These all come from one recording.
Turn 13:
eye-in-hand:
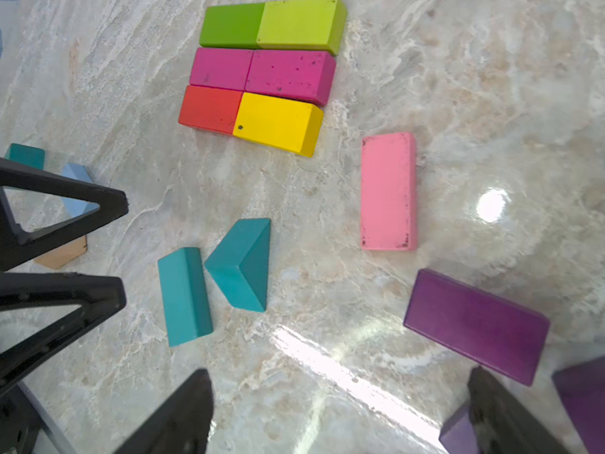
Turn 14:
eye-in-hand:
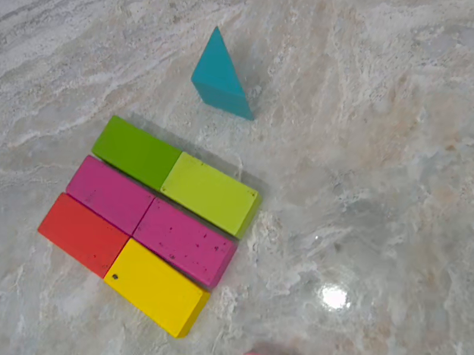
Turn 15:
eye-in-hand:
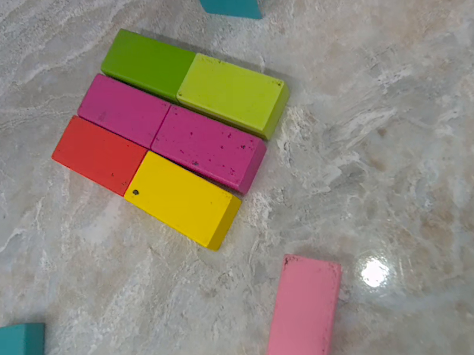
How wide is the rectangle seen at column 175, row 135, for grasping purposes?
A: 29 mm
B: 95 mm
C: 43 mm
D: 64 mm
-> A
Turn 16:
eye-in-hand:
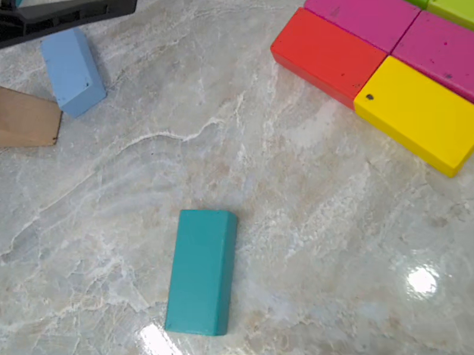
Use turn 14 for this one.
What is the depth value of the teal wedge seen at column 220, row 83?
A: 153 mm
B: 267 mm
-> B
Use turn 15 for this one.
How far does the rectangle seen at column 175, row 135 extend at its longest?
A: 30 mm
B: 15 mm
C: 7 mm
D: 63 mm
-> D
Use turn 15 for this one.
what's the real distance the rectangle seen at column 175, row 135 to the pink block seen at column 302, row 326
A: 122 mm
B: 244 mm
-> A
